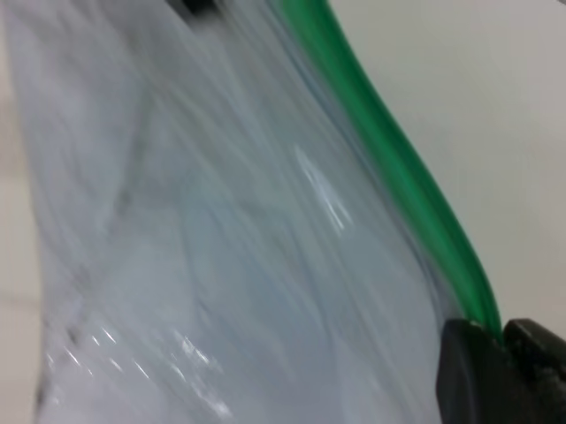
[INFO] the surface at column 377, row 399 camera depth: 24.8 cm
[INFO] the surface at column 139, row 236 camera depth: 28.1 cm
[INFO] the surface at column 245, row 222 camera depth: 27.4 cm
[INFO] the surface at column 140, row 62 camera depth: 28.9 cm
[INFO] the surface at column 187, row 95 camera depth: 28.6 cm
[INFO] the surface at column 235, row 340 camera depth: 26.6 cm
